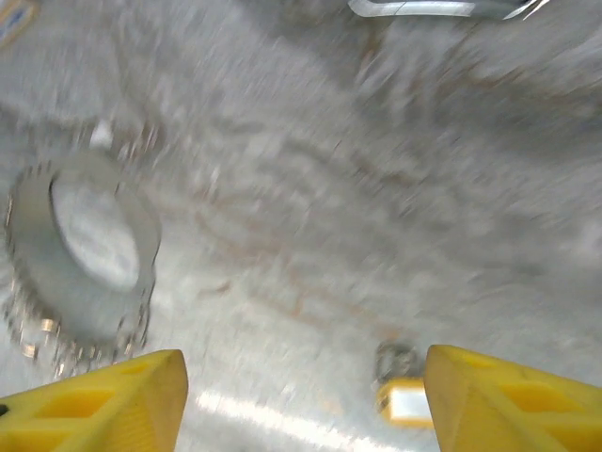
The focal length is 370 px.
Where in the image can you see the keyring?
(85, 254)

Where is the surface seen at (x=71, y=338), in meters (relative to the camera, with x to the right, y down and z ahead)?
(-0.161, 0.078, 0.254)

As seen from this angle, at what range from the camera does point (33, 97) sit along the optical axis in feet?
0.973

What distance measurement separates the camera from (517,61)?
0.178 meters

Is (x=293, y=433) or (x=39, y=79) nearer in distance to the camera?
(x=293, y=433)

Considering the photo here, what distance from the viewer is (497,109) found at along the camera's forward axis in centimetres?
17.9

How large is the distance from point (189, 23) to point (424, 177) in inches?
7.55

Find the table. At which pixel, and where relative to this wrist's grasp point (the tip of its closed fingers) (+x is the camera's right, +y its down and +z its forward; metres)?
[376,188], offset (0.038, -0.055, 0.101)

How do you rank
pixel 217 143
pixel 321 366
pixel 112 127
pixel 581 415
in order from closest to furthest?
pixel 581 415
pixel 321 366
pixel 217 143
pixel 112 127

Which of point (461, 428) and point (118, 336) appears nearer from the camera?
point (461, 428)

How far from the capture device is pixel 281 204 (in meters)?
0.212

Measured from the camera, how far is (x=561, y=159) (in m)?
0.168

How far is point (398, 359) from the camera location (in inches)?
7.14

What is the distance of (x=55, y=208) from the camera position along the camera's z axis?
27.4 cm

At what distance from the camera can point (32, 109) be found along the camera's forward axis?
29.5 cm

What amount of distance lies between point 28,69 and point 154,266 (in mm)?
215

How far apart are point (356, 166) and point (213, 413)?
163 mm

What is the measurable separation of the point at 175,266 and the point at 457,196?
0.556ft

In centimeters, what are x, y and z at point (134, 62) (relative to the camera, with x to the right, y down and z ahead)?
(-12.2, -11.8, 26.4)
